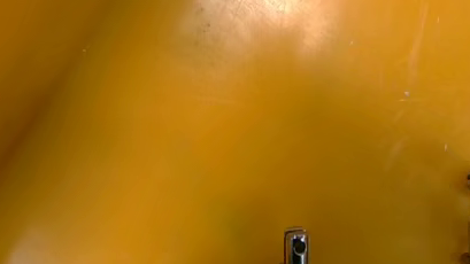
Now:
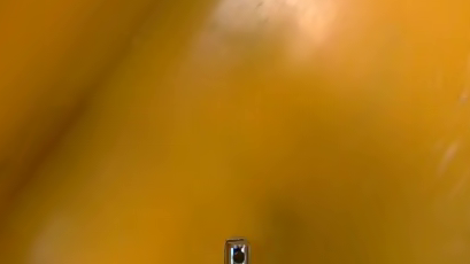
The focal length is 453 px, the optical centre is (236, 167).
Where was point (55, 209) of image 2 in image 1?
[13, 217]
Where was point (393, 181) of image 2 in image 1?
[340, 180]
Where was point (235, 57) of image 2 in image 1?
[177, 63]
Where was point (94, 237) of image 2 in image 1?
[52, 243]
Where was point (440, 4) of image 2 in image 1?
[377, 2]
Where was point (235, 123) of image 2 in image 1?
[180, 127]
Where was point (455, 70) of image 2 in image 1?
[396, 68]
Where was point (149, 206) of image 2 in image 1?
[103, 211]
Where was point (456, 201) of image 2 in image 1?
[405, 198]
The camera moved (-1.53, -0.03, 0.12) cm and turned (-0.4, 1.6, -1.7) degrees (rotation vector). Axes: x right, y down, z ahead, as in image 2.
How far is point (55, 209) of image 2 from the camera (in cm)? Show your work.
In image 1: (13, 217)
Lens distortion: small
With the camera's turn undone = (13, 217) rotated by (0.4, -1.6, 1.7) degrees = (-4, 208)
Disparity in x = -4 − 55 = -59 px
Pixels from centre = -4 − 236 = -240 px
Depth = (focal length × move right − pixels from centre × move ahead) ÷ disparity = (453 × (-1.53) − (-240) × 0.12) ÷ (-59) = (-693.09 − (-28.8)) ÷ (-59) = -664.29 ÷ (-59) = 11.3 cm
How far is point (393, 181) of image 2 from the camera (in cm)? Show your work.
In image 1: (340, 180)
Lens distortion: small
With the camera's turn undone = (340, 180) rotated by (0.4, -1.6, 1.7) degrees = (326, 180)
Disparity in x = 326 − 393 = -67 px
Pixels from centre = 326 − 236 = 90 px
Depth = (focal length × move right − pixels from centre × move ahead) ÷ disparity = (453 × (-1.53) − 90 × 0.12) ÷ (-67) = (-693.09 − 10.8) ÷ (-67) = -703.89 ÷ (-67) = 10.5 cm
